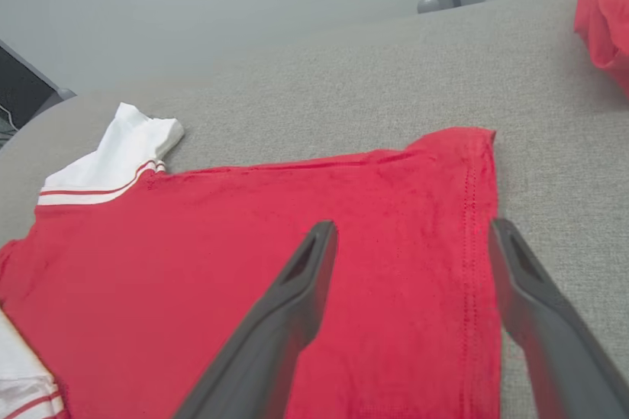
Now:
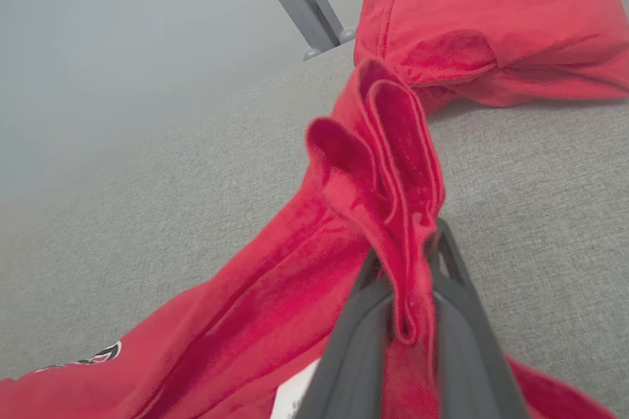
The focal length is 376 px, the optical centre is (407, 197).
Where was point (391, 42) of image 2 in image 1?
[628, 13]
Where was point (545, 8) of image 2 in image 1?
out of view
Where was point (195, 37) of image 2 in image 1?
out of view
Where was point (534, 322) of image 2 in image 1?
out of view
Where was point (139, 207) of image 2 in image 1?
[278, 124]
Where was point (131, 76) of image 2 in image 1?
out of view
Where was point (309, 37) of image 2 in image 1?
out of view
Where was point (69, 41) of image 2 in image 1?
out of view
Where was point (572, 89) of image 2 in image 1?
out of view
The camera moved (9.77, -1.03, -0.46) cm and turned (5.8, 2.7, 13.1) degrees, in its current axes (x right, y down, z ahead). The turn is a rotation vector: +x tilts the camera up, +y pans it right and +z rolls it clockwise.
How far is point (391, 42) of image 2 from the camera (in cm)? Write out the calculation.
In image 1: (628, 13)
Lens distortion: small
Without the rotation = (628, 13) rotated by (-5.8, -2.7, -13.1) degrees = (556, 22)
Parallax in x = 556 − 391 = 165 px
Pixels from centre = 556 − 407 = 149 px
Depth = (focal length × move right − pixels from centre × move ahead) / parallax = (376 × 9.77 − 149 × (-0.46)) / 165 = (3673.52 − (-68.54)) / 165 = 3742.06 / 165 = 22.7 cm
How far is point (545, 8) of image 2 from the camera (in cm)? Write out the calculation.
In image 1: out of view, so can't triangulate
Depth ≈ 21.2 cm
